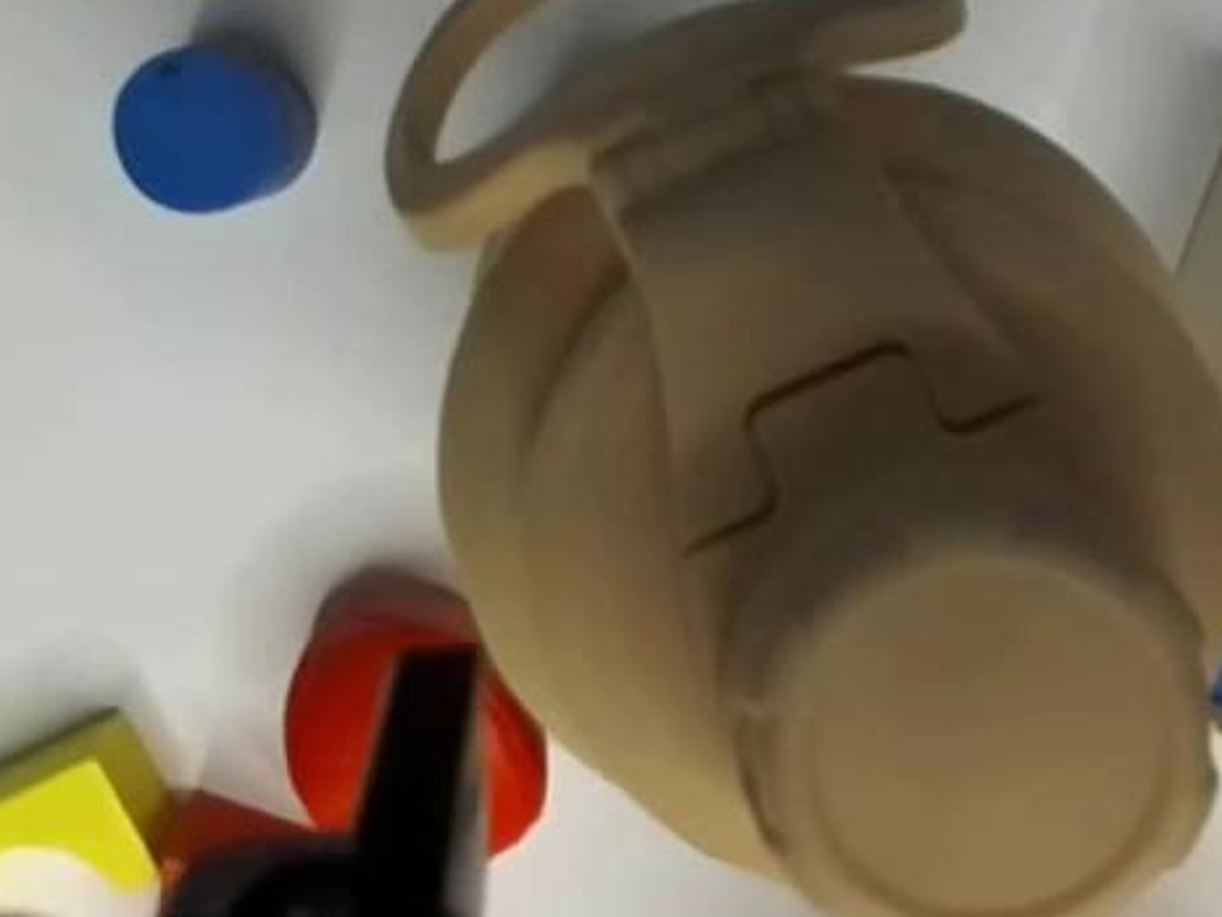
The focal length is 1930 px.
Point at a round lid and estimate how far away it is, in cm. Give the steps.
Position in the image: (973, 683)
Endpoints: (742, 746), (1200, 721)
Span in the image = sqrt((1200 - 742)^2 + (746 - 721)^2) = 459 px
Real span ≈ 3.8 cm
Depth = focal length * real span / span in the image = 1930 * 3.8 / 459 = 16.0 cm
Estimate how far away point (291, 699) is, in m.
0.40
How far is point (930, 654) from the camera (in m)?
0.16
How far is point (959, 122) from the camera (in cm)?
19.2
